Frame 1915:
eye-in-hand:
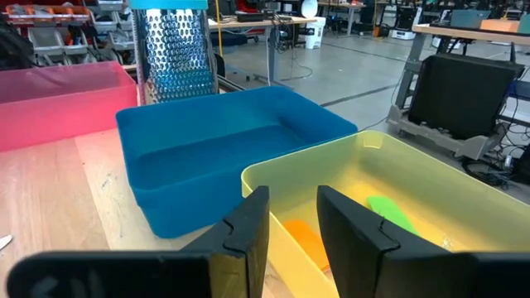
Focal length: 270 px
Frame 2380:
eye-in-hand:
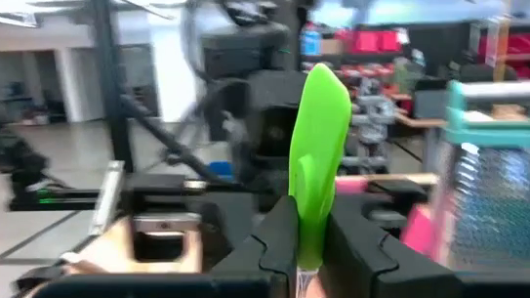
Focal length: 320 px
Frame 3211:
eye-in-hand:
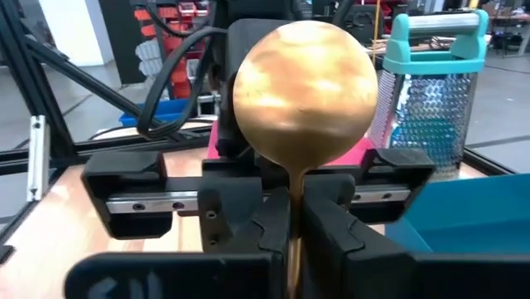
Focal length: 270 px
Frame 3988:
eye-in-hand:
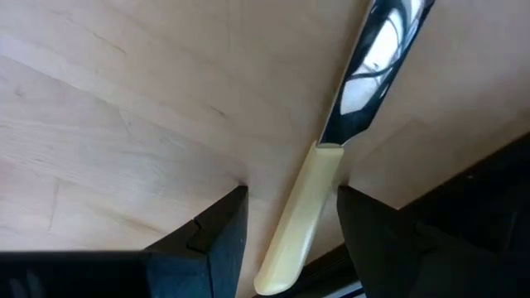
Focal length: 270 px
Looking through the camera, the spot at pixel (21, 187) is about 10 cm away.
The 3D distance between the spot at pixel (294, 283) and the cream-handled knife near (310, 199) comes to 6 cm.
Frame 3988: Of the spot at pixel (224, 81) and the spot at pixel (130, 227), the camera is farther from the spot at pixel (130, 227).
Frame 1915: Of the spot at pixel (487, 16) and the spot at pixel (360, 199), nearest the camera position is the spot at pixel (360, 199).
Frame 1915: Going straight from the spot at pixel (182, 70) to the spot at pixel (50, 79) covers 27 cm.
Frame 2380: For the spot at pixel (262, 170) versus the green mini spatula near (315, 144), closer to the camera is the green mini spatula near (315, 144).
